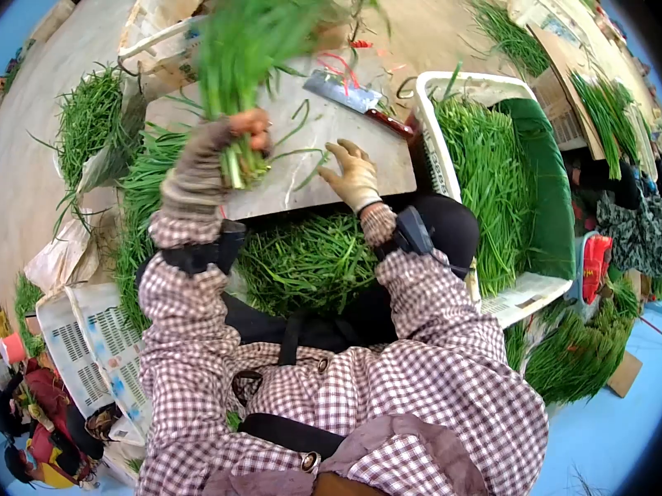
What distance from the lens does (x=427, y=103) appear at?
19.47 inches

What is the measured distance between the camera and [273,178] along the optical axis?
543mm

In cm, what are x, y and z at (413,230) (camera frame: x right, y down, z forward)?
(11.8, -2.6, 34.9)

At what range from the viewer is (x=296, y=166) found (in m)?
0.545

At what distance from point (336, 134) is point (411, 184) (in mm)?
207

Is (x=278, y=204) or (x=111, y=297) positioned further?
(x=111, y=297)

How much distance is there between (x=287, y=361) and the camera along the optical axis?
1.238ft

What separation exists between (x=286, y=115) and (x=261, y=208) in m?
0.233

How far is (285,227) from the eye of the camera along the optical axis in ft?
2.199

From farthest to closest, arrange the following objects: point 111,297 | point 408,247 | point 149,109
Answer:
point 111,297 → point 149,109 → point 408,247

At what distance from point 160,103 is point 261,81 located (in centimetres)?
58.3

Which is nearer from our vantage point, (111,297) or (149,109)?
(149,109)

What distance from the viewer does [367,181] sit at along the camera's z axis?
0.415 meters

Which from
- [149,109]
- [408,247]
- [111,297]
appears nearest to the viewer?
[408,247]

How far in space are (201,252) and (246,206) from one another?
0.309m

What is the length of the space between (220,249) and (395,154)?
0.443m

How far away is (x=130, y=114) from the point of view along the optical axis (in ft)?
1.976

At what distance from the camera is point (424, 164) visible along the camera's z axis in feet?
2.110

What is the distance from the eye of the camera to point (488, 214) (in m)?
0.654

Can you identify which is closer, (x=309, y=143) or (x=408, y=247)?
(x=408, y=247)

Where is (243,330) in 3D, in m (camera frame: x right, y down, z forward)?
(-0.193, 0.184, 0.520)

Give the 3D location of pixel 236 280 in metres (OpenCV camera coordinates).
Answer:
(-0.272, 0.096, 0.697)

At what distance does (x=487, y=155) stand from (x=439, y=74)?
0.274 m
